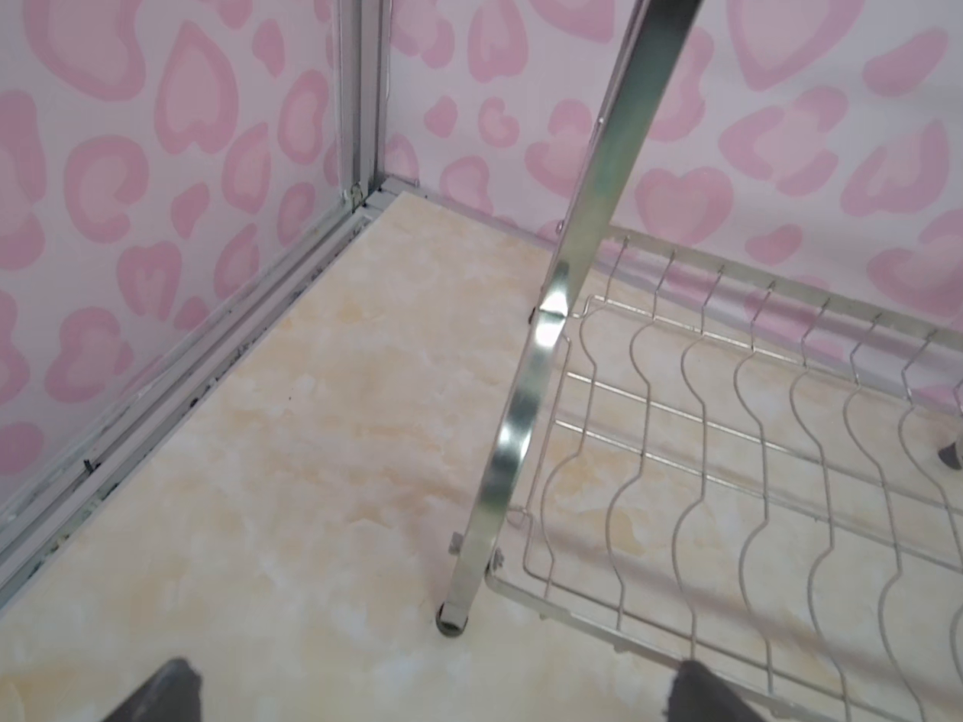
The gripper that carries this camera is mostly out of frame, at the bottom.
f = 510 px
Q1. how much to nudge the hand left or right for the rack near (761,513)
1) right by 0.218 m 2) left by 0.218 m
A1. 1

Q2. Looking down the gripper's axis, how far ahead of the tips is the rack?
1) 0.331 m 2) 0.199 m
A2. 2

